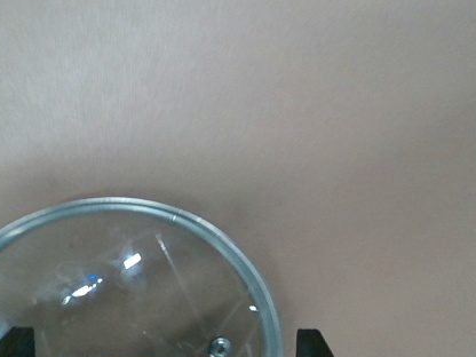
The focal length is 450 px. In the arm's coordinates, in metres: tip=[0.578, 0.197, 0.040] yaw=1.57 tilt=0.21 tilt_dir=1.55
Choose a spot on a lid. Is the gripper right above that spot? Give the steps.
Lid: at (119, 279)
Going straight down, the gripper lands at: (154, 294)
Offset right in the picture ≈ -0.016 m
Offset up in the picture ≈ 0.009 m
Picture right, in the arm's axes = (cos(yaw), sin(yaw)) = (cos(1.57), sin(1.57)) = (0.001, 1.000)
Picture up, in the arm's axes = (-sin(yaw), cos(yaw)) = (-1.000, 0.001)
Move = offset right · picture right + offset up · picture up = -0.016 · (0.001, 1.000) + 0.009 · (-1.000, 0.001) = (-0.009, -0.016) m
New position = tip + move = (0.578, 0.197) + (-0.009, -0.016) = (0.569, 0.181) m
Distance to move = √((-0.009)² + (-0.016)²) = 0.018 m
Lined up (within 0.02 m)? 0.018 < 0.02, so yes
